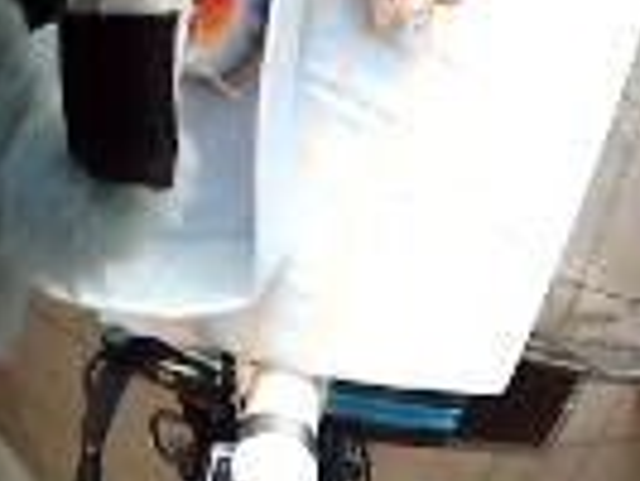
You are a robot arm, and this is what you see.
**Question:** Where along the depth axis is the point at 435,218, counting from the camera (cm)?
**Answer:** I'd say 41.9 centimetres.

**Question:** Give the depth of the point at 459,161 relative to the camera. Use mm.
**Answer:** 399 millimetres or so.

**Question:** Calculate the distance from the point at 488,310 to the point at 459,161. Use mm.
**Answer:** I'd say 203 millimetres.

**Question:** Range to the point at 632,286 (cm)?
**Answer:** The depth is 117.0 centimetres.

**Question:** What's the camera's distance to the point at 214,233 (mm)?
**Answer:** Maybe 432 millimetres.

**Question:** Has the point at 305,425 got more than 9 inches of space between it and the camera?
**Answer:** Yes.

